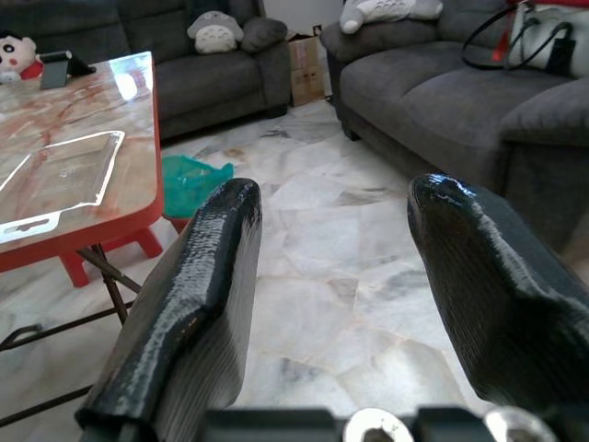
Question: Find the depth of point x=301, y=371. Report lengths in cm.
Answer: 96.6 cm.

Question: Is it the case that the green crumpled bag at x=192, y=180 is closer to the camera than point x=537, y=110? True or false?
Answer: False.

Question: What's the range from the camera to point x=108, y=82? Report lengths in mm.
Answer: 769 mm.

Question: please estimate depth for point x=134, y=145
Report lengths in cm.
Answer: 44.0 cm.

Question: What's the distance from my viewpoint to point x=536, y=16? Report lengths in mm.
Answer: 1106 mm.

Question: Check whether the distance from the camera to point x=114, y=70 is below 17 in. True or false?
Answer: False.

